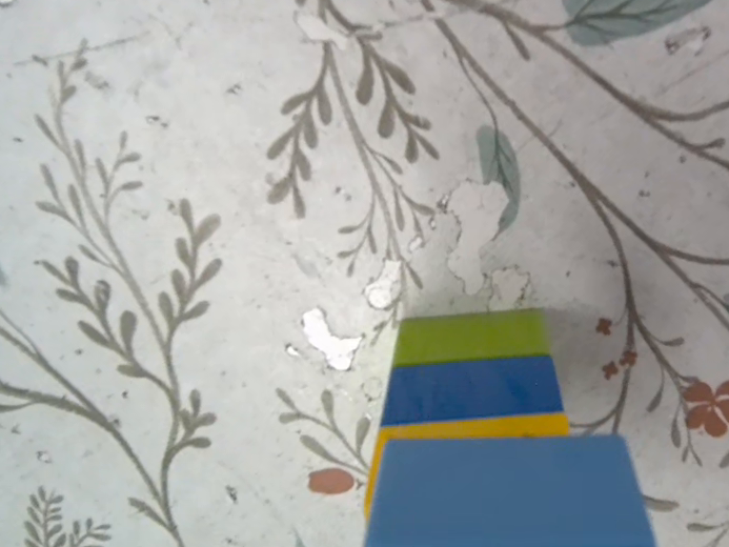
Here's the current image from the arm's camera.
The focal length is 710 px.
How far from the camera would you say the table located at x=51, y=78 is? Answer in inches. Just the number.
5.9
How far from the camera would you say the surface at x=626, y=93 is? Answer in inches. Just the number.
5.3
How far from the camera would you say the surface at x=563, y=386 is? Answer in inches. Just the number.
6.2
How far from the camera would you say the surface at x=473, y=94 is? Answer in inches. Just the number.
5.5
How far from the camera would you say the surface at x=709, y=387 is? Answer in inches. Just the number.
6.1
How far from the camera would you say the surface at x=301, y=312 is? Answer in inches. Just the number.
6.3
